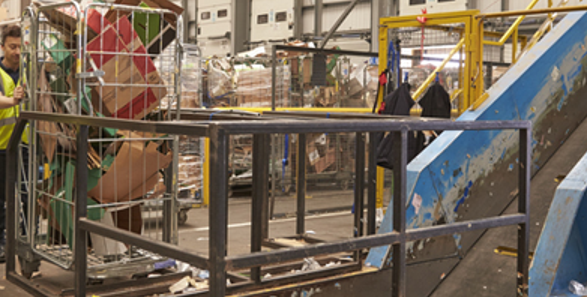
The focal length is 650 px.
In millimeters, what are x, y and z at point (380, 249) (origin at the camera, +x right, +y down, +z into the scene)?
(648, 759, 4954)

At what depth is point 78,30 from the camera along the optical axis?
3.68 meters

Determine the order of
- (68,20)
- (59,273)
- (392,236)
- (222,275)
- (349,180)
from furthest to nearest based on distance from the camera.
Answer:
(349,180), (59,273), (68,20), (392,236), (222,275)

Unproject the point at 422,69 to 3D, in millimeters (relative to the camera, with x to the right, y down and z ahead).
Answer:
(2217, -1363, 11404)

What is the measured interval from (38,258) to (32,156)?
67cm

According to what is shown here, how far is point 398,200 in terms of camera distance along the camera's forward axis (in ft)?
10.8

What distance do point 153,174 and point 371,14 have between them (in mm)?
12073

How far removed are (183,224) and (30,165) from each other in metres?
3.66

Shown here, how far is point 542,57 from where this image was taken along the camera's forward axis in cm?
561

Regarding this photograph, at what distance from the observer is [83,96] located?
3894 mm

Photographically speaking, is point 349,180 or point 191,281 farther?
point 349,180

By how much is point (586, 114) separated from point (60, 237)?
465cm

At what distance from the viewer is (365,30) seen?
15.9m

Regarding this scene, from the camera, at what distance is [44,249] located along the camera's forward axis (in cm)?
411

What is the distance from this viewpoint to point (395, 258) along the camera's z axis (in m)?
3.34

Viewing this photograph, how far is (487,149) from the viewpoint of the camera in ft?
17.1

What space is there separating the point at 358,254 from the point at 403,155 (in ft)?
6.48

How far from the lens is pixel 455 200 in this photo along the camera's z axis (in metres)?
5.00

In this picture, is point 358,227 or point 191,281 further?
point 358,227

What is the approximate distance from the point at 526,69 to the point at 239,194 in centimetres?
577

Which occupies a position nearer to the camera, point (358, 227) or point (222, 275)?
point (222, 275)

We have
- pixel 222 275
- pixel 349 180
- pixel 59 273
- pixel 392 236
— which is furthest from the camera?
pixel 349 180

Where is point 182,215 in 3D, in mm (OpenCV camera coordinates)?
(-1310, 787, 7608)
